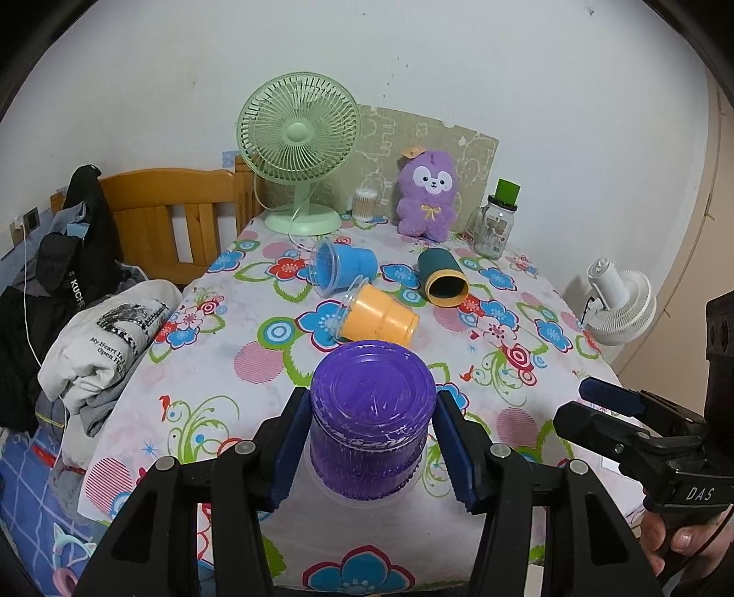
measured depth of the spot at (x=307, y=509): 0.179 m
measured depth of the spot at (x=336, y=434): 0.100 m
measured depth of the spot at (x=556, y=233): 0.705 m
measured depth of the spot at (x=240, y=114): 0.347 m
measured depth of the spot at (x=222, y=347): 0.291 m
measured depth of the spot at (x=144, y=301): 0.458 m
